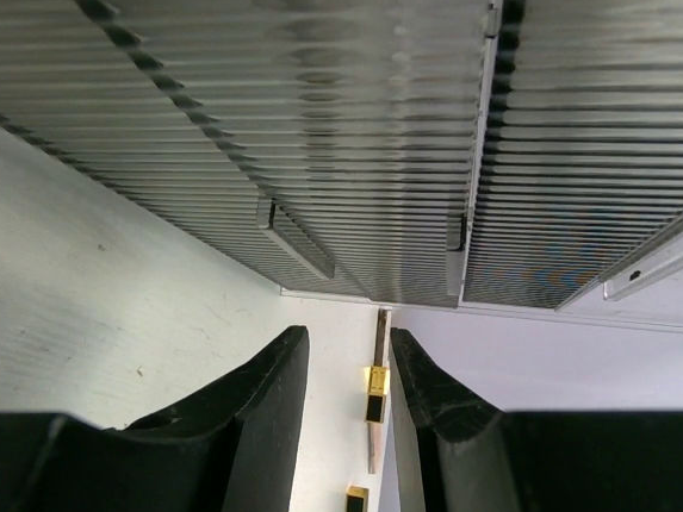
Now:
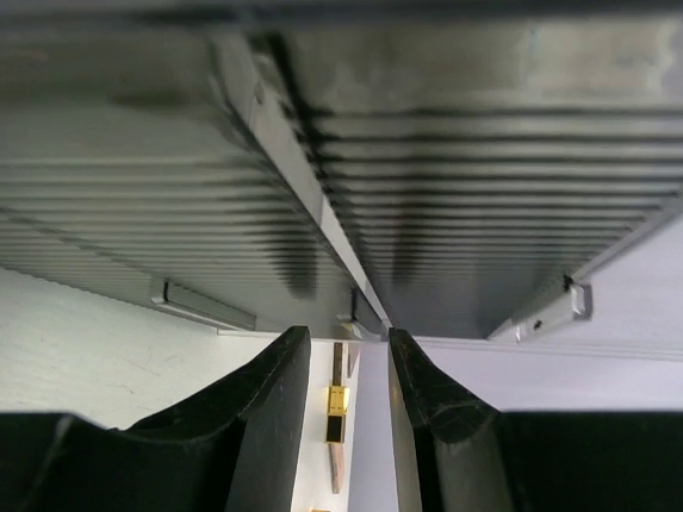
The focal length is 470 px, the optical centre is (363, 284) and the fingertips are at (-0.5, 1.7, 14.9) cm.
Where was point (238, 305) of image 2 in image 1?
[325, 248]
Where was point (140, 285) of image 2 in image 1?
[237, 218]
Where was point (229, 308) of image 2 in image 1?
[317, 250]
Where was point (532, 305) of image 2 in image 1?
[633, 253]
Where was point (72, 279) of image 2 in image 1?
[171, 208]
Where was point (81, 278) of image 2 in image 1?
[182, 205]
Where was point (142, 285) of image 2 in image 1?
[240, 218]
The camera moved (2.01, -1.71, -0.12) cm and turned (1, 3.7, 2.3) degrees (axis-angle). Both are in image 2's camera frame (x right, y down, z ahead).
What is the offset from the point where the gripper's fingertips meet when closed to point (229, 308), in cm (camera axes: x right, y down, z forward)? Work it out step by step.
In image 1: (317, 250)
Lens distortion: small
Corrected for the turn = (317, 250) rotated by (-1, -3.7, -2.3) degrees = (285, 260)
Parallax in x = 285 - 229 = 56 px
Pixels from centre = 285 - 363 = -78 px
Depth = (focal length · move right - pixels from centre · move ahead) / parallax = (470 · 2.01 - (-78) · (-0.12)) / 56 = (944.7 - 9.36) / 56 = 935.34 / 56 = 16.7 cm
Right of the camera = (x - centre x) · depth / focal length = (229 - 363) · 16.7 / 470 = -4.8 cm
Down from the camera = (y - centre y) · depth / focal length = (308 - 284) · 16.7 / 470 = 0.9 cm
From the fingertips = (right, down, depth) - fingertips = (-4.8, 0.9, 16.7) - (-0.5, 1.7, 14.9) = (-4.3, -0.8, 1.8) cm
Between the fingers? no
